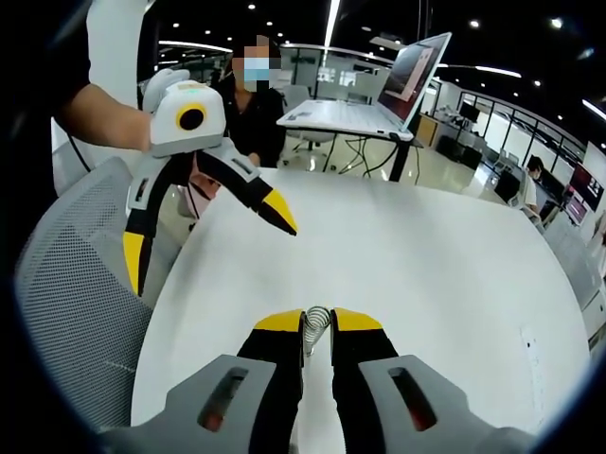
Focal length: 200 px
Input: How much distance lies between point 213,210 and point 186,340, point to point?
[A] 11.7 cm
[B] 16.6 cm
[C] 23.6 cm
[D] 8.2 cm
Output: [C]
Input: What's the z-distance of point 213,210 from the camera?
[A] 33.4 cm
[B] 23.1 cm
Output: [A]
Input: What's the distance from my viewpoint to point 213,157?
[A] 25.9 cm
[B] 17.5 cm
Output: [B]
